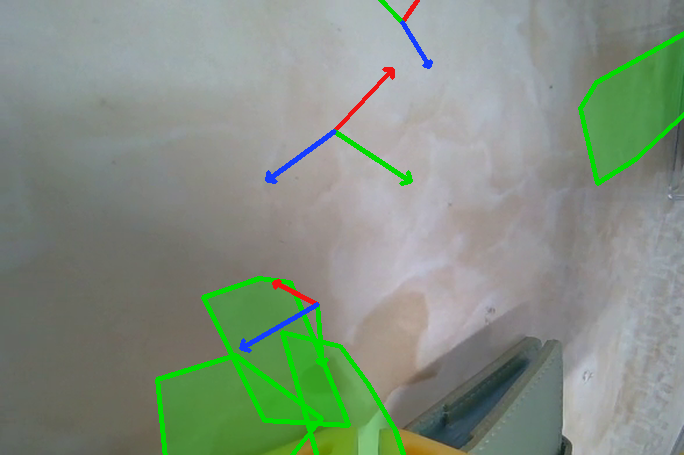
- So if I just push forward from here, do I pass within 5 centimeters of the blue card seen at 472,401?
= Yes
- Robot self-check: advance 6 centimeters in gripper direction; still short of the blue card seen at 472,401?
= No
